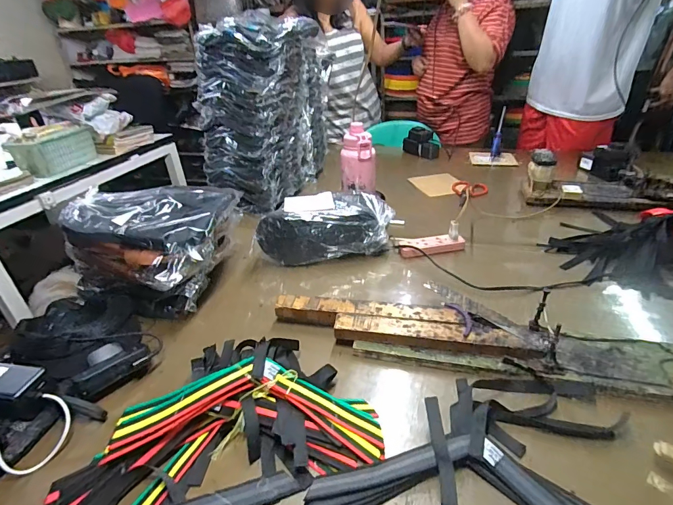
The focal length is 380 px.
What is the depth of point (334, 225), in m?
0.80
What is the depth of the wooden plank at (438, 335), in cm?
59.3
